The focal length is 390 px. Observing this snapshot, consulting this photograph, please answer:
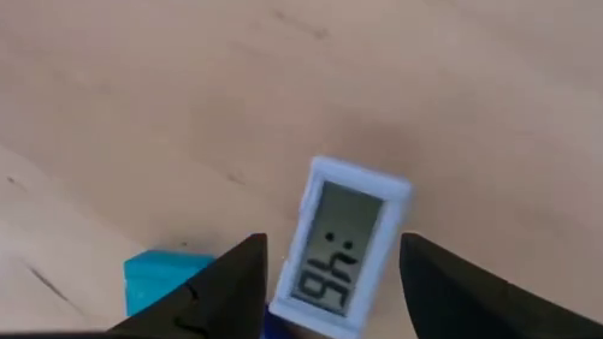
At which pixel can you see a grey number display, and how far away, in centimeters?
(342, 256), 14.1 centimeters

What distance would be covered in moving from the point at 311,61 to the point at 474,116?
0.06 m

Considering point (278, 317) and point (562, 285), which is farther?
point (278, 317)

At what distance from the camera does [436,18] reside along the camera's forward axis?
0.14 m

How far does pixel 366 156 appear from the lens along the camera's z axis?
0.481 ft

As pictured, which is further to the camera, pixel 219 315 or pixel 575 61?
pixel 575 61

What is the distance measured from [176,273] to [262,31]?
0.330ft

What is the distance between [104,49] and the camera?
17.0cm

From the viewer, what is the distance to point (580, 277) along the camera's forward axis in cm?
13.2

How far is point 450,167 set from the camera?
139 millimetres

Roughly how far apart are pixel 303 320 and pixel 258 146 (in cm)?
6.9

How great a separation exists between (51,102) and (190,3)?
83mm

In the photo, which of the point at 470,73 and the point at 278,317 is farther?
the point at 278,317

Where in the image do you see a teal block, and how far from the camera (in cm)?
[164,279], 15.6 cm

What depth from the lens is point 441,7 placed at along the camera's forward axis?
13.4 cm

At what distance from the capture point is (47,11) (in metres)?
0.17

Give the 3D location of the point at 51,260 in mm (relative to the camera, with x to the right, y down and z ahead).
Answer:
(-125, 45, 192)

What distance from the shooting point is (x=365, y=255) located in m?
0.14

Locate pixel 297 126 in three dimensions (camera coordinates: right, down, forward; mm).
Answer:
(-1, -16, 152)
